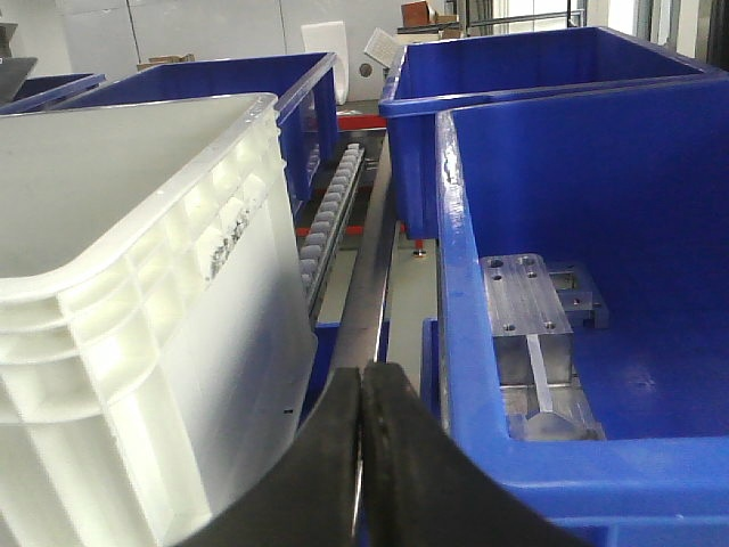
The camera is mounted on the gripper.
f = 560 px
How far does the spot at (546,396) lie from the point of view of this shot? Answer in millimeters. 386
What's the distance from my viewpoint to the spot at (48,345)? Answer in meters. 0.194
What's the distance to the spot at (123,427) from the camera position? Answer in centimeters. 22.3
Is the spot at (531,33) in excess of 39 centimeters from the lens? Yes.
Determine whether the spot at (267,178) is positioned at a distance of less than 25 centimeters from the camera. No.
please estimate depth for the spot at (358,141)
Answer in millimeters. 1096
